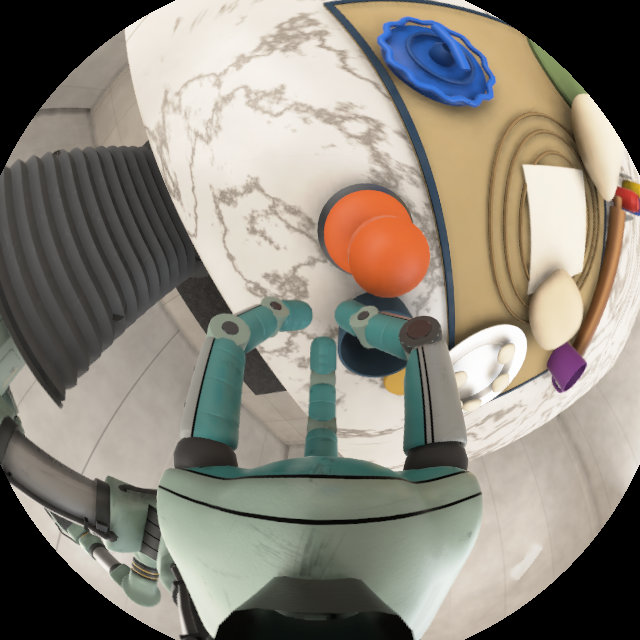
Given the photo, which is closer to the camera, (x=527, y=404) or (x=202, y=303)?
(x=527, y=404)

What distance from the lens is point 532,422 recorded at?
443 millimetres

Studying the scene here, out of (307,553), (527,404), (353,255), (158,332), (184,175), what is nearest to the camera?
(307,553)

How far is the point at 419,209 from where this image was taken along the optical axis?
176 mm

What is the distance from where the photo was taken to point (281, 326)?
0.113 meters

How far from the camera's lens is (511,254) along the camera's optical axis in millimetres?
179

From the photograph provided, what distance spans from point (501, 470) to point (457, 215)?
2.033 meters

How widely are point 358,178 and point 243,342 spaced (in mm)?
181

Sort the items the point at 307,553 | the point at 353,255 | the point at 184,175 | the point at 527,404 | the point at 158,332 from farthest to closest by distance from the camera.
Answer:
1. the point at 158,332
2. the point at 527,404
3. the point at 184,175
4. the point at 353,255
5. the point at 307,553

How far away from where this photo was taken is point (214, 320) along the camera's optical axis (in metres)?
0.077

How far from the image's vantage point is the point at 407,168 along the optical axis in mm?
155

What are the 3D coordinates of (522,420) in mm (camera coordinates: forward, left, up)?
(419, -684, -339)

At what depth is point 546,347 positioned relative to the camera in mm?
183

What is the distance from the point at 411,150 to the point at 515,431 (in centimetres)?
91.7

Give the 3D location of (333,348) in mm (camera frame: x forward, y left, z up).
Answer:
(138, -9, -19)

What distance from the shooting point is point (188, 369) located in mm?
1243

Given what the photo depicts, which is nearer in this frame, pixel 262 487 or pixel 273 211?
pixel 262 487

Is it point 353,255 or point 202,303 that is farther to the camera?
point 202,303

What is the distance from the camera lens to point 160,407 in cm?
92.7

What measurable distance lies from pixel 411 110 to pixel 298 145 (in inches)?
4.65

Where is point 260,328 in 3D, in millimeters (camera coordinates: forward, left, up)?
(92, 27, -4)

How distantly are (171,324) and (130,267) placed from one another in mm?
1151

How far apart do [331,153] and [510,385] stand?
0.521 metres
